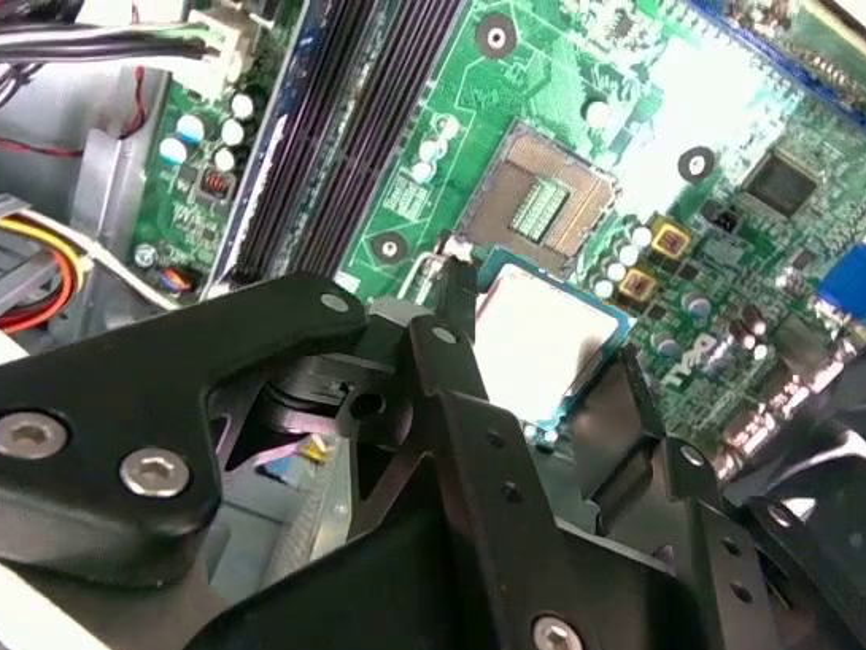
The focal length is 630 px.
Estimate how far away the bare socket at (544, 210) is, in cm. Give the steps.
Real span ~ 4.0 cm
Edge pixels: (486, 176), (588, 235)
Apparent span = sqrt((588 - 486)**2 + (235 - 176)**2) = 118 px
Distance from the camera = focal length * real span / apparent span = 630 * 4.0 / 118 = 21.4 cm
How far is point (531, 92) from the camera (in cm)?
19.2
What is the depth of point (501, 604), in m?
0.063
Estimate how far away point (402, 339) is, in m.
0.112
